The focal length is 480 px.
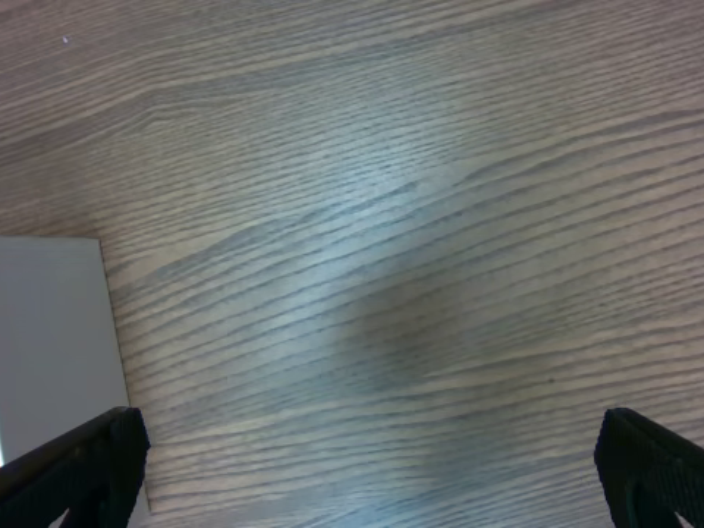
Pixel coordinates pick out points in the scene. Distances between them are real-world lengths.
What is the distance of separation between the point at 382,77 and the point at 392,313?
14.8cm

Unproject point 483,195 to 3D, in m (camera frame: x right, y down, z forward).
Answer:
(0.082, -0.042, 0.294)

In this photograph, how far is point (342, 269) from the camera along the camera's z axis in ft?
0.993

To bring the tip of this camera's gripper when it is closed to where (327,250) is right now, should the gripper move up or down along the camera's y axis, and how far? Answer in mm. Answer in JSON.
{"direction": "up", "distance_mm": 43}

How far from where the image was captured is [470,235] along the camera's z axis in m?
0.296

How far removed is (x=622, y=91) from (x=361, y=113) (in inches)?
6.35

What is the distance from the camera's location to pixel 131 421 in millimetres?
93

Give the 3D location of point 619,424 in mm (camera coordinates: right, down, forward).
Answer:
(49, 29, 85)

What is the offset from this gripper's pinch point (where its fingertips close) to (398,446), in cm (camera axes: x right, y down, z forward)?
(2.7, 8.2, 20.9)

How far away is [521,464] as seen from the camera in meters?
0.298

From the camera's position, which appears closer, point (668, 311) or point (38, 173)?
point (668, 311)

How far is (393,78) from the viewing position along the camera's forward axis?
0.296 meters

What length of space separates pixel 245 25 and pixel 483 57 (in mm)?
151

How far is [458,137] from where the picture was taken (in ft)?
0.966

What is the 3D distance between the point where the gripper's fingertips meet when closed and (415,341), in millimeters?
210

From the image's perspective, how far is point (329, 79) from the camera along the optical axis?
29.9cm

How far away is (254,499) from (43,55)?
322 mm

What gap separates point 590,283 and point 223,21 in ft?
0.934

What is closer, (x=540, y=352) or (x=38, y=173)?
(x=540, y=352)

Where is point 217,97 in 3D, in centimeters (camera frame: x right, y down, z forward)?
(-8.6, -10.6, 30.5)

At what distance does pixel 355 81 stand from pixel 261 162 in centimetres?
7.8

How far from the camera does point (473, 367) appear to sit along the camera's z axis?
0.298 metres

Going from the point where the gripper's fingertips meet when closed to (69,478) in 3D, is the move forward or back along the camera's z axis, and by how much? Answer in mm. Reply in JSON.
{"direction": "back", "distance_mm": 20}

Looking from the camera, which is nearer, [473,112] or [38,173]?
[473,112]

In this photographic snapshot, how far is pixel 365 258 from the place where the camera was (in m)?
0.301
